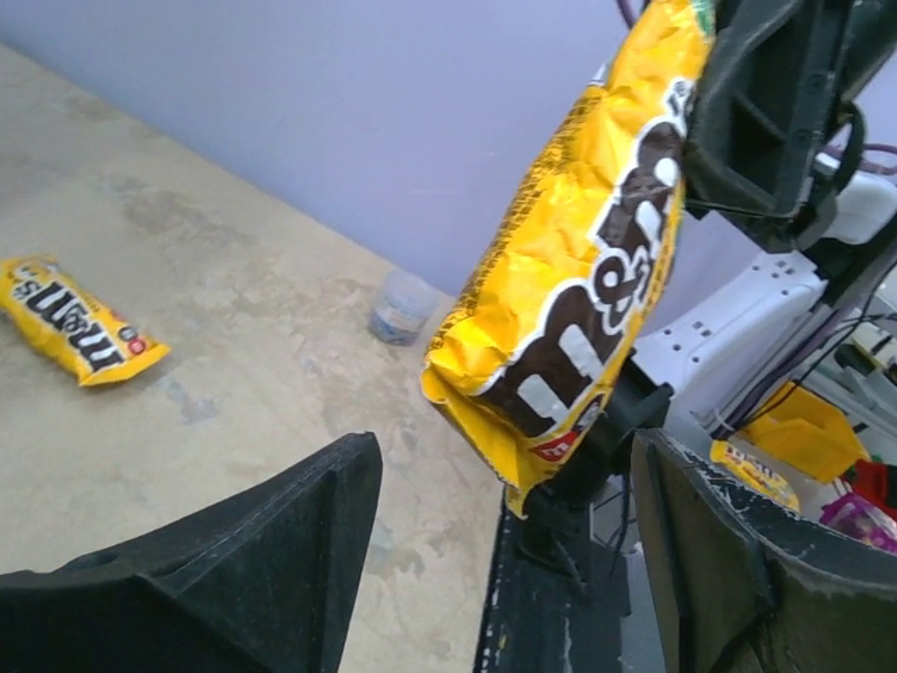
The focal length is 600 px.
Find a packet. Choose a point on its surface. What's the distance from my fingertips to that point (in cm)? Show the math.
Where the fingertips would meet: pixel (507, 444), depth ≈ 14.8 cm
Packet: pixel (69, 325), depth ≈ 39.8 cm
Ahead = object depth − fingertip depth = 39.8 − 14.8 = 25.0 cm
Right of the fingertips ≈ -30.6 cm
Down from the fingertips ≈ -3.6 cm
Total distance = √(ahead² + right² + down²) = √(25.0² + (-30.6)² + (-3.6)²) = 39.7 cm
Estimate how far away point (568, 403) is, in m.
0.119
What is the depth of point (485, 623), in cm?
42.8
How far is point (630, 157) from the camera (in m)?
0.117
